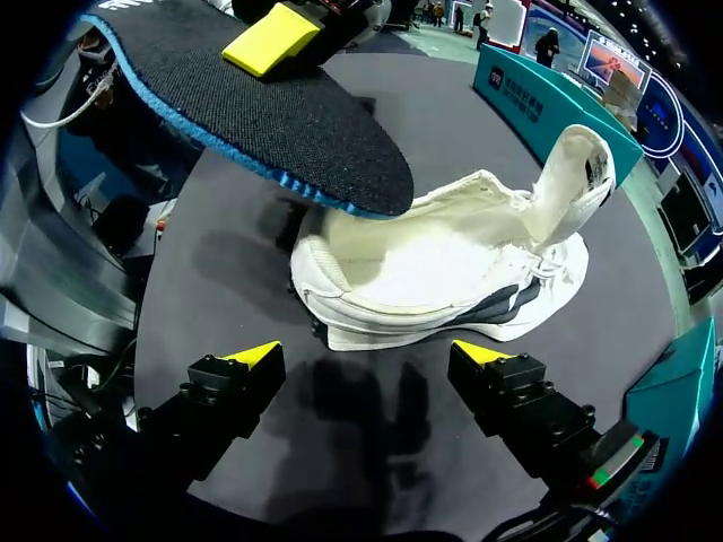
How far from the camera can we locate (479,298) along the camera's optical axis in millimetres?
116

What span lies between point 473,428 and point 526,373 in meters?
0.141

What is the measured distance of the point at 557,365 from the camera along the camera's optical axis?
0.170 m

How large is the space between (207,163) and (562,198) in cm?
46.9

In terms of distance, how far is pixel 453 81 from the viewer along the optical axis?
48.6 cm

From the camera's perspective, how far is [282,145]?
6.3 cm

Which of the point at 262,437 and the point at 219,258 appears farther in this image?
the point at 219,258

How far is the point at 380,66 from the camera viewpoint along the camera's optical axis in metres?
0.535

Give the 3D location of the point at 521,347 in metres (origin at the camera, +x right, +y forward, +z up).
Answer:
(0.149, 0.184, -0.084)

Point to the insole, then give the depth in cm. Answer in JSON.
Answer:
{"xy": [261, 113], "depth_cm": 6.0}

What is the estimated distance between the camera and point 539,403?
0.051 meters

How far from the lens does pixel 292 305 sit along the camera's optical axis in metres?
0.208

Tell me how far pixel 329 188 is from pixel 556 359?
0.264 metres

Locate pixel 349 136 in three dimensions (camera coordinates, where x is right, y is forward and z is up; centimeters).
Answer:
(-0.7, 8.9, 5.1)

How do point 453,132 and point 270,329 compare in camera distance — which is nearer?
point 270,329

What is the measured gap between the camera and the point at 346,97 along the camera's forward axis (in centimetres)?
9.9

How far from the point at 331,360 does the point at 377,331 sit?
0.069m

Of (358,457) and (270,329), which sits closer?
(358,457)
